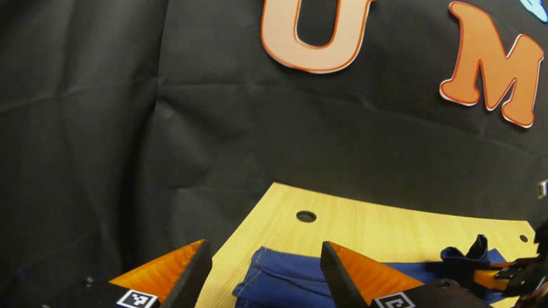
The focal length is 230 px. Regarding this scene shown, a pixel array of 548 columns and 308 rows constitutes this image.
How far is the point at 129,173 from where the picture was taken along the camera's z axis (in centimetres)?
55.5

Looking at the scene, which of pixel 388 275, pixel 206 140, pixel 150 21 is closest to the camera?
pixel 388 275

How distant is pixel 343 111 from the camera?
56.0 centimetres

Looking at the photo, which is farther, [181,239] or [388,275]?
[181,239]

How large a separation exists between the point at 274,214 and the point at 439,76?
594 millimetres

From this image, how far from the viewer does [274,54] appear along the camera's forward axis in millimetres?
548

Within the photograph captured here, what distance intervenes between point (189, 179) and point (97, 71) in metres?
0.498

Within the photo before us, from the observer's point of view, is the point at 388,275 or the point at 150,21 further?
the point at 150,21

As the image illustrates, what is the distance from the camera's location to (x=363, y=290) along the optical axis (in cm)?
8.2

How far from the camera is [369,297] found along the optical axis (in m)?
0.075

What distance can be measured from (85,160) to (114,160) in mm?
96

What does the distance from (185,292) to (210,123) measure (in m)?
0.623

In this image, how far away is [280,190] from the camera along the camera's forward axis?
715 mm

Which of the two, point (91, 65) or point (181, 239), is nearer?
point (91, 65)

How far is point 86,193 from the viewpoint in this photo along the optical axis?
0.401 meters

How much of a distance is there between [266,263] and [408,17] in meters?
0.702

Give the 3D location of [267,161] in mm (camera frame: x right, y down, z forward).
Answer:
(-20, 25, 709)

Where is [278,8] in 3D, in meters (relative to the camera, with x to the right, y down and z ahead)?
(0.014, -0.438, 0.481)

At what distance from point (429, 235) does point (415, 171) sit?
22.0 cm

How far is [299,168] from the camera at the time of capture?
0.694 meters

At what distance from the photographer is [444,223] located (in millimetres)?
541

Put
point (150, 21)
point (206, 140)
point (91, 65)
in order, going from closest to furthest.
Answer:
point (91, 65)
point (150, 21)
point (206, 140)

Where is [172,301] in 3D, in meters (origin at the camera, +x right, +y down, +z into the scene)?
(-0.043, 0.072, 0.070)
